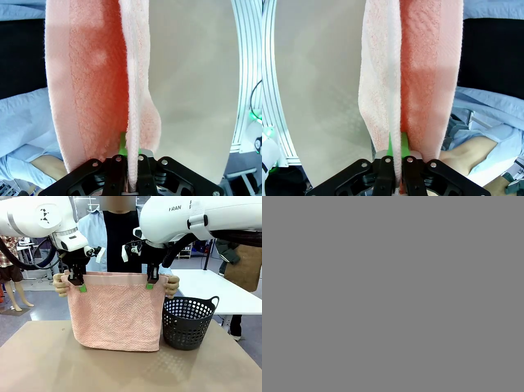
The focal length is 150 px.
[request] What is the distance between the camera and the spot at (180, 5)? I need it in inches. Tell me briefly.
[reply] Around 14.3 inches.
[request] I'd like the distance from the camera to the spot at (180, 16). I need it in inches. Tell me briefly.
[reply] Looks like 14.8 inches.
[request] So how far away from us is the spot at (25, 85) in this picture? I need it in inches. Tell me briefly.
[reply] Estimated at 13.5 inches.
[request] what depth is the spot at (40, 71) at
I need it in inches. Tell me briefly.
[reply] Maybe 15.2 inches.
